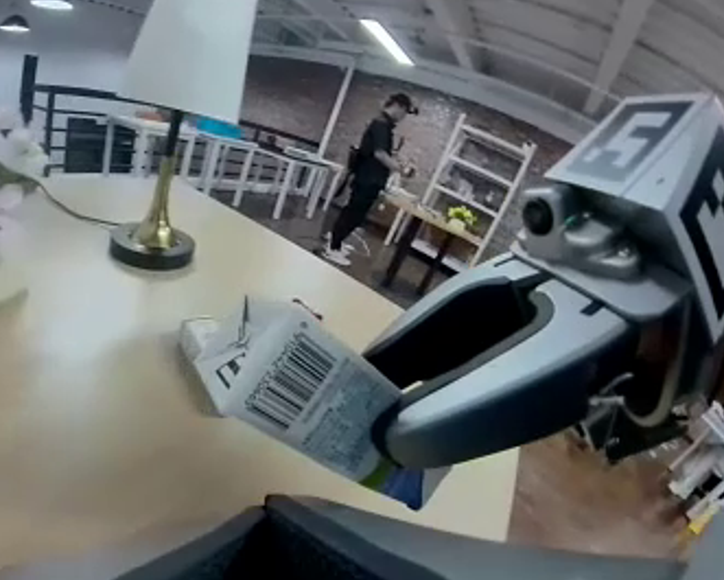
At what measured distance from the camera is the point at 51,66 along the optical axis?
3.054 m

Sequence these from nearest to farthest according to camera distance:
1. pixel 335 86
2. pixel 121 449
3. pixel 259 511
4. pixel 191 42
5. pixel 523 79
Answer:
pixel 259 511 < pixel 121 449 < pixel 191 42 < pixel 523 79 < pixel 335 86

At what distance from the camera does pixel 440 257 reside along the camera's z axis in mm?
3238

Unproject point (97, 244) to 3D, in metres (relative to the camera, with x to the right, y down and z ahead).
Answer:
(-0.382, -0.081, 0.385)

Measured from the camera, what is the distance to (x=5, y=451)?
115mm

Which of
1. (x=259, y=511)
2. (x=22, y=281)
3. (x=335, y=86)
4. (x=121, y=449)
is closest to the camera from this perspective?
(x=259, y=511)

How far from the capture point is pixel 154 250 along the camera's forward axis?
0.395 metres

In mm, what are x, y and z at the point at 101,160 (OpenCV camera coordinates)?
(-2561, -1455, 2627)

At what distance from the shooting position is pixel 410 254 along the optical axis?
469.8 cm

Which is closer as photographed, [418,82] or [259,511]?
[259,511]

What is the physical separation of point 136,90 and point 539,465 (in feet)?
7.543

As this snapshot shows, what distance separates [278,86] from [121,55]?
2.763m

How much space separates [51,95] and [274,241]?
324.0cm

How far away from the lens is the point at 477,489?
1.019 feet

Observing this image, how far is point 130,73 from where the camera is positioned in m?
0.295

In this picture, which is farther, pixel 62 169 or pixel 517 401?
pixel 62 169

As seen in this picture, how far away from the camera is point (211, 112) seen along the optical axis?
0.342m

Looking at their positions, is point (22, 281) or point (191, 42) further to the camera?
point (191, 42)

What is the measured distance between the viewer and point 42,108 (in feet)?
7.362

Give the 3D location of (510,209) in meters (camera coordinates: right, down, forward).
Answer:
(2.045, -1.105, 4.577)

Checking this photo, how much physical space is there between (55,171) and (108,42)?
130.69 inches

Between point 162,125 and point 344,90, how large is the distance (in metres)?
3.547

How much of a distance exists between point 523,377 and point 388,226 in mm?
5280
